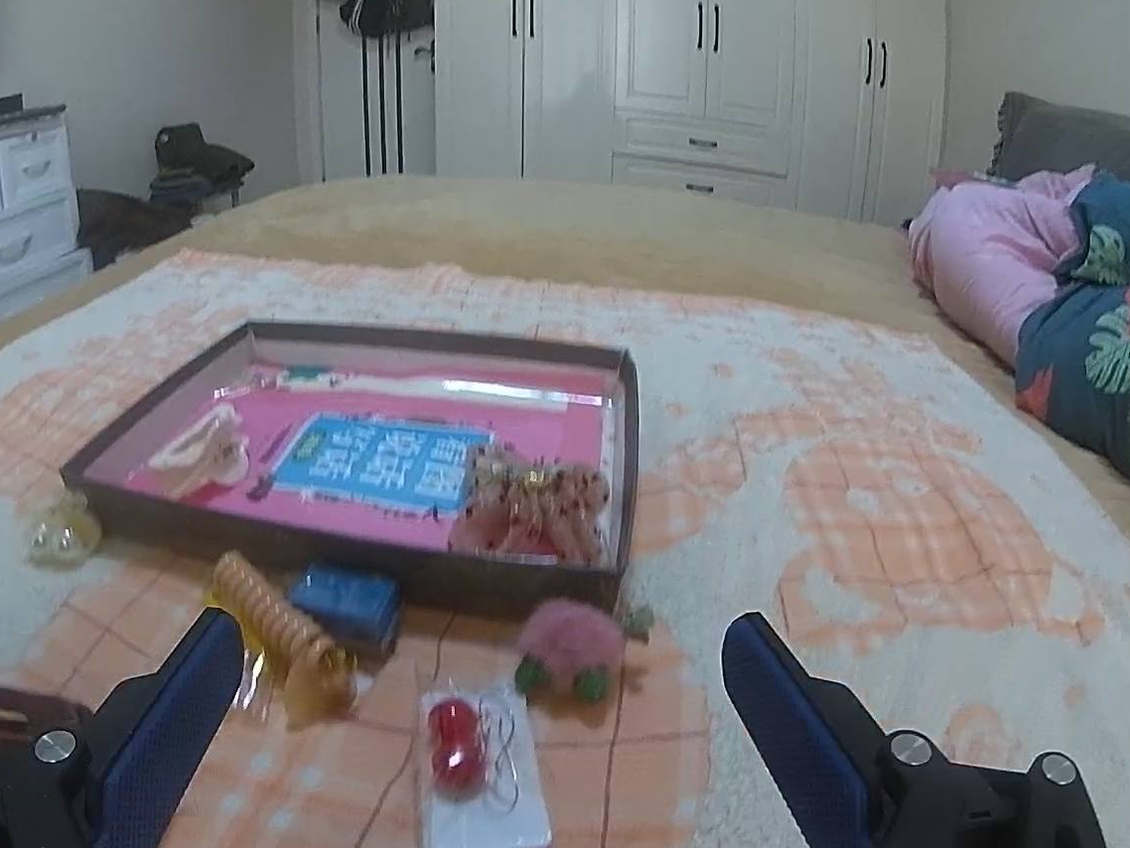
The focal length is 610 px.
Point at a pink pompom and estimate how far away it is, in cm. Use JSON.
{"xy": [574, 638], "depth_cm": 21.2}
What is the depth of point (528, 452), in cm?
37.2
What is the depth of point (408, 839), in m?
0.164
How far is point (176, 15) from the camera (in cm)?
186.9
